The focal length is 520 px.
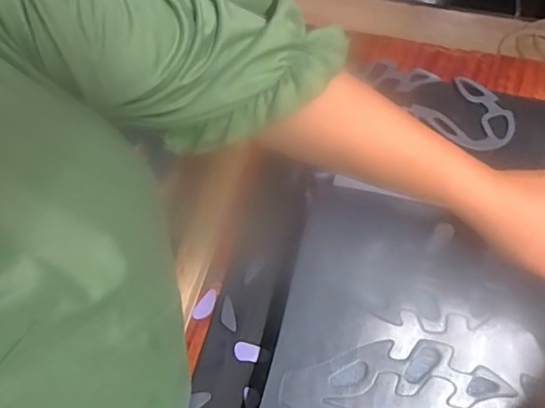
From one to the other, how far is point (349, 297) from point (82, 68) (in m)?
0.281

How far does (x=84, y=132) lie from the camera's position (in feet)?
0.966

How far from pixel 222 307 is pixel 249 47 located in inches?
10.26

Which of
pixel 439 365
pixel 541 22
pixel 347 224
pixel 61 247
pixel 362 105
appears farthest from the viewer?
pixel 541 22

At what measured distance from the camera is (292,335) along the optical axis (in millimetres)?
437

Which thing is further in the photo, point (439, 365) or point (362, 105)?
point (439, 365)

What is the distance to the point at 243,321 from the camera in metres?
0.488

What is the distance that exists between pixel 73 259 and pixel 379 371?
26.6cm

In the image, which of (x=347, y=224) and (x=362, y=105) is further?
(x=347, y=224)

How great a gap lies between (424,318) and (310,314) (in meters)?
0.095

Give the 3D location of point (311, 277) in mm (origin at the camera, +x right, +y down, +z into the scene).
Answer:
(34, 64, 454)

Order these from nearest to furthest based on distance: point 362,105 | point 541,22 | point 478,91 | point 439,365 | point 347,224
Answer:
point 362,105
point 439,365
point 347,224
point 478,91
point 541,22

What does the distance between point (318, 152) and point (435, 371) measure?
0.202m

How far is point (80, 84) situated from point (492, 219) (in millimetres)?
290

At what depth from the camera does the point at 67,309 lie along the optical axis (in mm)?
263

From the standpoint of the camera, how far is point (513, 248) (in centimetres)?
37.8

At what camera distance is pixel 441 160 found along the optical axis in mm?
370

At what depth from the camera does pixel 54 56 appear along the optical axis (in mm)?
267

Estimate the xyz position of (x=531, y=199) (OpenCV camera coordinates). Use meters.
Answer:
(0.184, -0.003, 0.368)

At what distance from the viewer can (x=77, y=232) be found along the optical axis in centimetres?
27.6

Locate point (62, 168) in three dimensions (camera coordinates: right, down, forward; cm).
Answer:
(-11.1, -1.9, 27.5)

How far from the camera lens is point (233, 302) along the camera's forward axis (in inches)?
19.49

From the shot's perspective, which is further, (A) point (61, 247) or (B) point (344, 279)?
(B) point (344, 279)
